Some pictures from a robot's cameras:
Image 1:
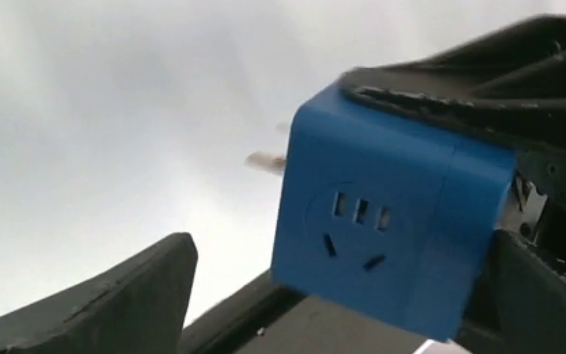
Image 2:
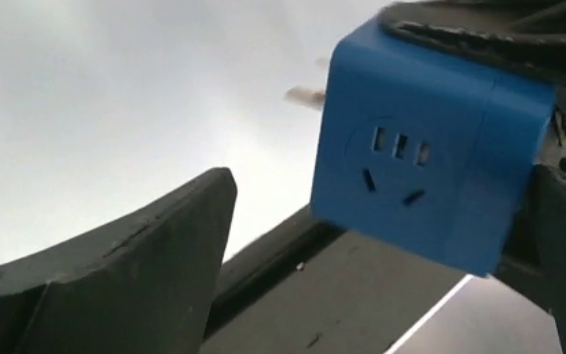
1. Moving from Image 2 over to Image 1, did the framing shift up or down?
up
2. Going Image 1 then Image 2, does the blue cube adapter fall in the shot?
no
